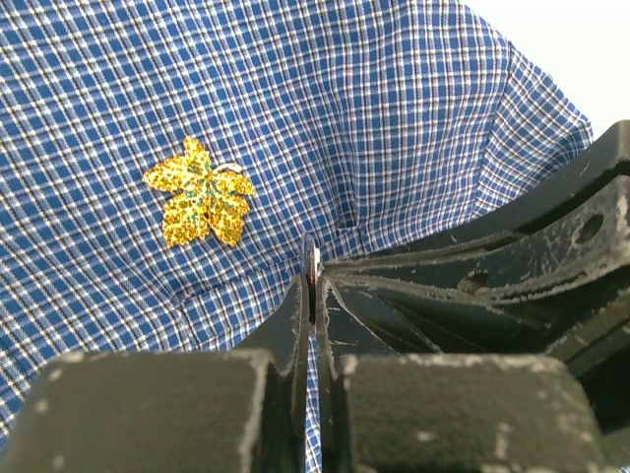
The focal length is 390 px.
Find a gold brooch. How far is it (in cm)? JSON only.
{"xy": [207, 202], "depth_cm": 15.3}
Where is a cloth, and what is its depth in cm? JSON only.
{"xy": [384, 122], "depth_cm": 16.7}
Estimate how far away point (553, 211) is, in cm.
10.2
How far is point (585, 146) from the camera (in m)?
0.19
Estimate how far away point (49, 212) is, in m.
0.13
